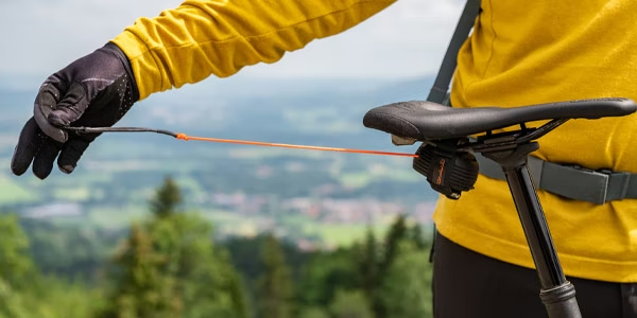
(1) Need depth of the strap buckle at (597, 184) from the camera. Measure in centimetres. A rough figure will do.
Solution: Roughly 137cm from the viewpoint.
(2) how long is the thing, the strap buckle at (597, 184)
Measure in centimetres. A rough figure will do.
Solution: Probably 7cm.
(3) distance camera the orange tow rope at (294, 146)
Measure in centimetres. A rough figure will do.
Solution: The depth is 135cm.
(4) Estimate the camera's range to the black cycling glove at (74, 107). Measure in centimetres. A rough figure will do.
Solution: The depth is 131cm.
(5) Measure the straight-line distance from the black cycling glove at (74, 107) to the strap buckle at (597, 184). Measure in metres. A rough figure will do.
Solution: Looks like 0.54m.
